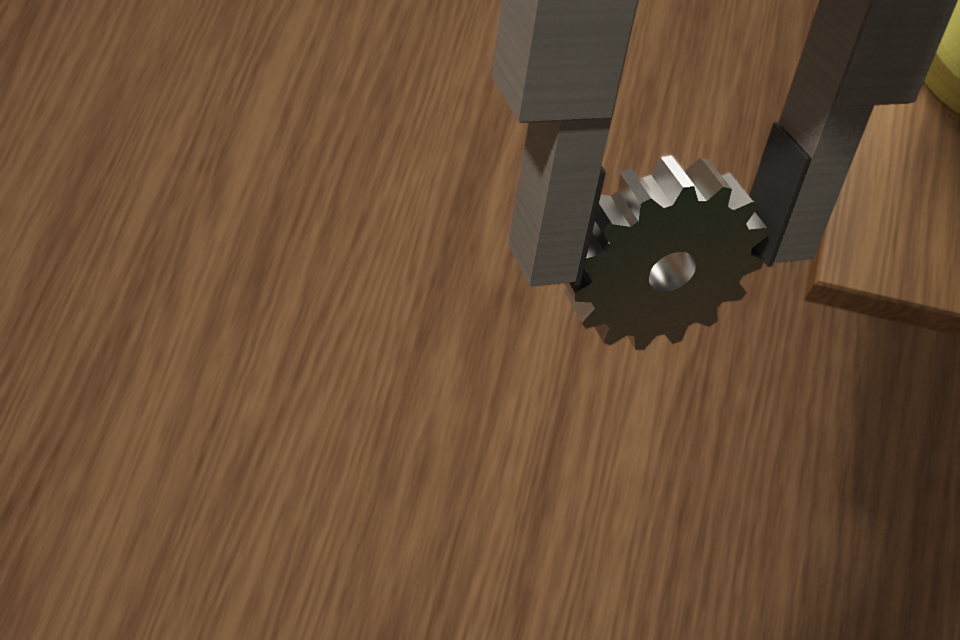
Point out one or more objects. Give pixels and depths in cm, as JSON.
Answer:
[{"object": "gear", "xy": [656, 230], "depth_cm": 28.9}]

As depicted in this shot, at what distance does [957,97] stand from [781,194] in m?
0.51

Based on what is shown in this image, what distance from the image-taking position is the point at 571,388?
1.60 meters

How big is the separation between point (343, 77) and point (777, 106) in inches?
27.66

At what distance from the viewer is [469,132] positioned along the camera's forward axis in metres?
1.76

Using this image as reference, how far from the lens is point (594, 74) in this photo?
0.25 metres

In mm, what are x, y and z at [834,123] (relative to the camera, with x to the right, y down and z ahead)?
(90, -50, 280)

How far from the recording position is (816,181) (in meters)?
0.29

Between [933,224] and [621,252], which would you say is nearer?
[621,252]

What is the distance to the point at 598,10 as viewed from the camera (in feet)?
0.78

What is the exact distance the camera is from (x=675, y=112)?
177.4 cm

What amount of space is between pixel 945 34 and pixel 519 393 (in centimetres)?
94.5

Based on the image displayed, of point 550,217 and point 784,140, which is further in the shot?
point 784,140

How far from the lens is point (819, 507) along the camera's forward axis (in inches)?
60.24

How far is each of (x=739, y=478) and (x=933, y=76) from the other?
0.89 metres

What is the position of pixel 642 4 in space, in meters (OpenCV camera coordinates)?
(0.273, -0.529, 1.856)

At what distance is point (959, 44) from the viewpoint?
72.7 cm

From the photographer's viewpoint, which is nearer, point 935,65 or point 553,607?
point 935,65
